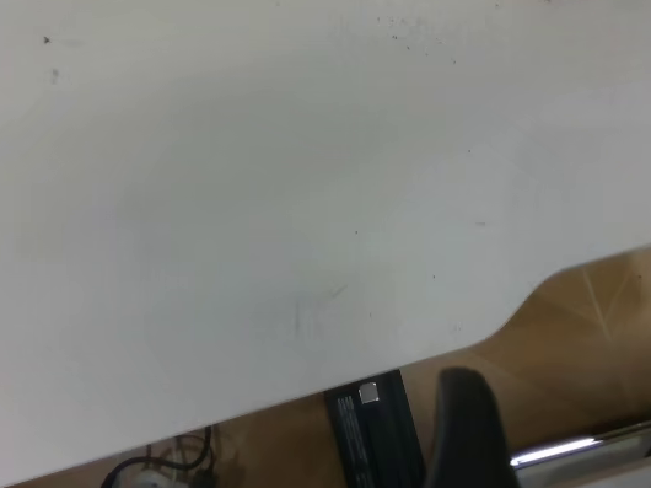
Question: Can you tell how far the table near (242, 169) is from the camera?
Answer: 41.9 cm

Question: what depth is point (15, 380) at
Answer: 40.7 cm

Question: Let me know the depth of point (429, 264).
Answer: 40.6 cm

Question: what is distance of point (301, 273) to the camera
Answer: 40.8 cm

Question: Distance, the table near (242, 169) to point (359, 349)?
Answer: 11.9 cm

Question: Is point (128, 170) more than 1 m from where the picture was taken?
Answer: No

